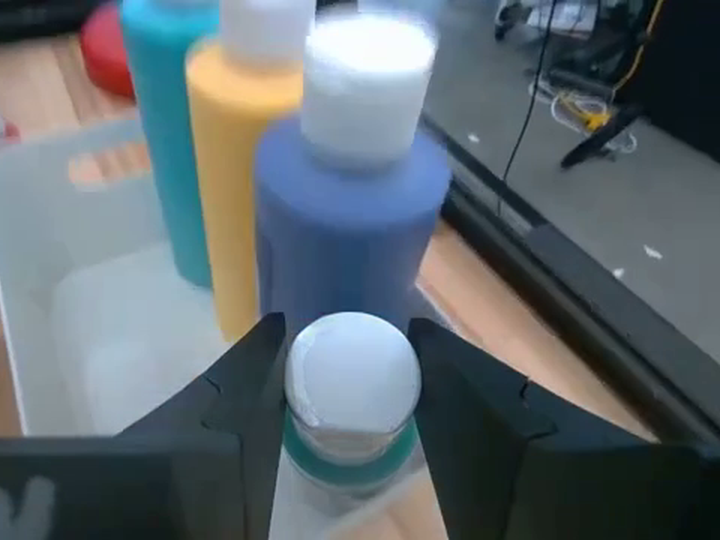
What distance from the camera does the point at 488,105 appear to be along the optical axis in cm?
208.2

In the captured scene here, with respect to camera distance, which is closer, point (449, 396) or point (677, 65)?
point (449, 396)

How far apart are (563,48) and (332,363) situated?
2.634 meters

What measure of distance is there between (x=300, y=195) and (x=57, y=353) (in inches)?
7.06

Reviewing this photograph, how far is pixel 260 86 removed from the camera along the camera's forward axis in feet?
0.452

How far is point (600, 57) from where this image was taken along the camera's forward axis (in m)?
2.206

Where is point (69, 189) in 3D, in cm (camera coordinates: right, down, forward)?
(-13.4, -3.7, 21.2)

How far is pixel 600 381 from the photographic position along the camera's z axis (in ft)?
0.844

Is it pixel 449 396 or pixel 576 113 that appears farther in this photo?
pixel 576 113

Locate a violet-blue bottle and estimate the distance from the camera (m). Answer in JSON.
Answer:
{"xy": [354, 195], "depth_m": 0.109}

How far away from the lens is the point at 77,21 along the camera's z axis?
0.413 m

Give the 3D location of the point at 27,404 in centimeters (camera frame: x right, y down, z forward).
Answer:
(-11.2, 4.5, 15.3)

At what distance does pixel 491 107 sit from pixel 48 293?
6.853 feet

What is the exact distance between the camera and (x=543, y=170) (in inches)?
71.91

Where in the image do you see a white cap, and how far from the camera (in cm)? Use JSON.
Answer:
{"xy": [354, 369], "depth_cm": 9.3}

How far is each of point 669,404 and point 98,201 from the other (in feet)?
0.934

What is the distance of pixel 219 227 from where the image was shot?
17.2 centimetres

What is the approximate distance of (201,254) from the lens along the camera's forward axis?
0.234 metres

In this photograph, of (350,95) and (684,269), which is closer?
(350,95)
